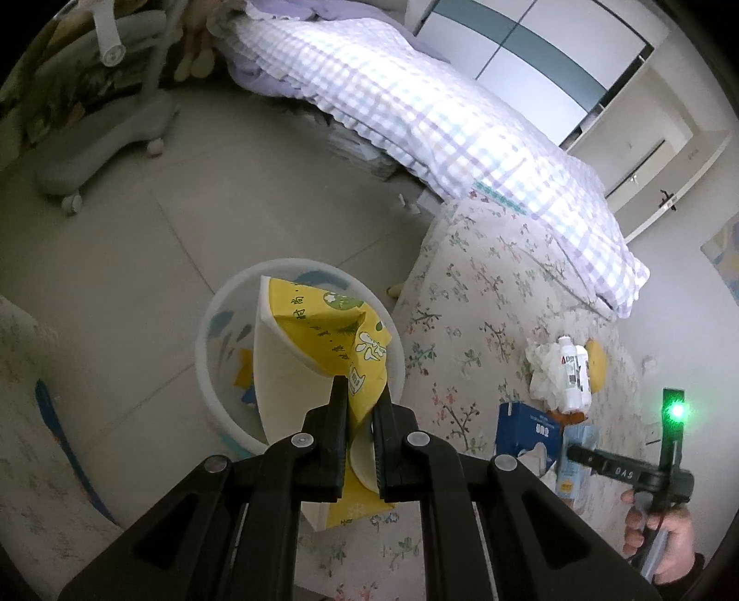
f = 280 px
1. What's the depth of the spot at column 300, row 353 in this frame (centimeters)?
Approximately 12.2cm.
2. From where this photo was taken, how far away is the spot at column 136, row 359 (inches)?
15.7in from the camera.
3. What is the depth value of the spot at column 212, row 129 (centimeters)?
Approximately 73.9cm.
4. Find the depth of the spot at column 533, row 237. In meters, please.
About 0.416m.
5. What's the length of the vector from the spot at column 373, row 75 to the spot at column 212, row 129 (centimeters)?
Somewhere around 60.2cm.
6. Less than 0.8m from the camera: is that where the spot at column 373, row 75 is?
yes
